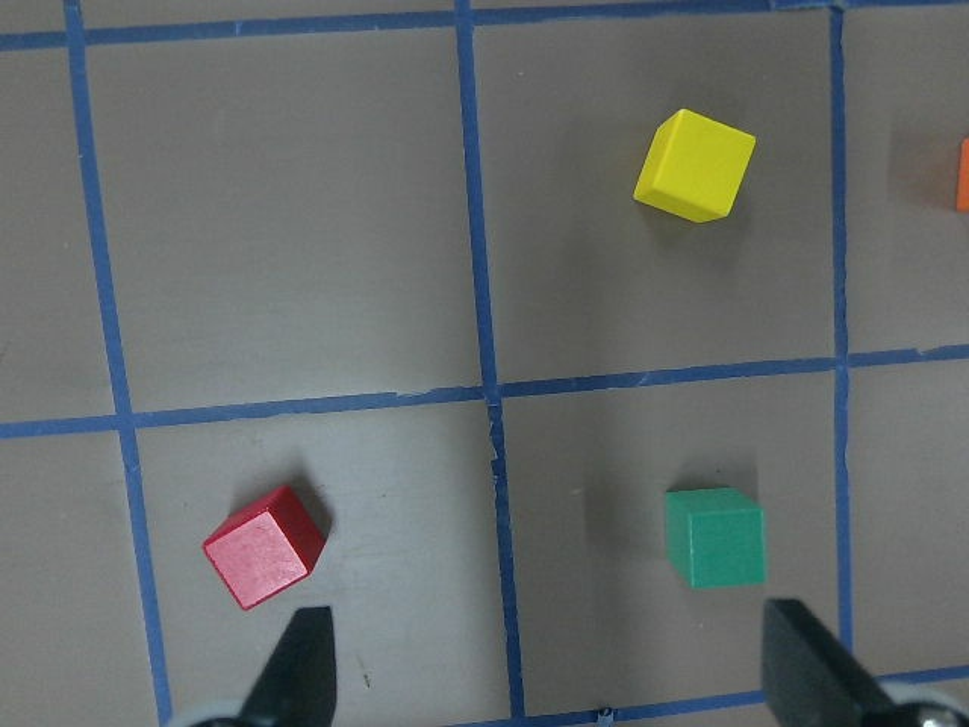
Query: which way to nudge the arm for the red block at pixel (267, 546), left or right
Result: Left.
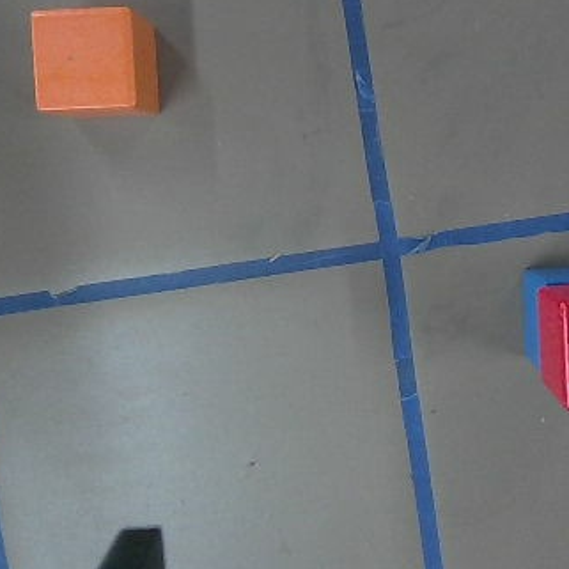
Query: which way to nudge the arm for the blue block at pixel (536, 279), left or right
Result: Right.
